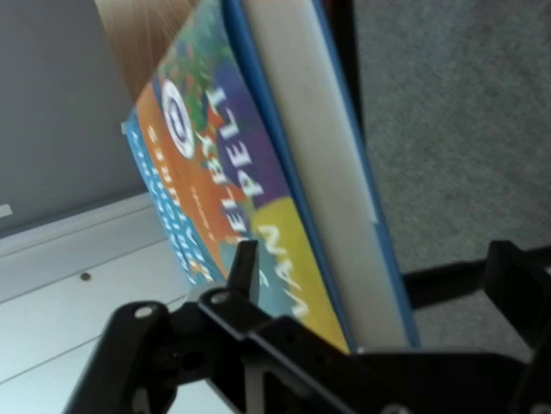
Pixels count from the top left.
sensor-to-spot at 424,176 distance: 74.6 cm
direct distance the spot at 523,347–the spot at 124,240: 233.7 cm
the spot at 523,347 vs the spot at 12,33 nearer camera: the spot at 523,347
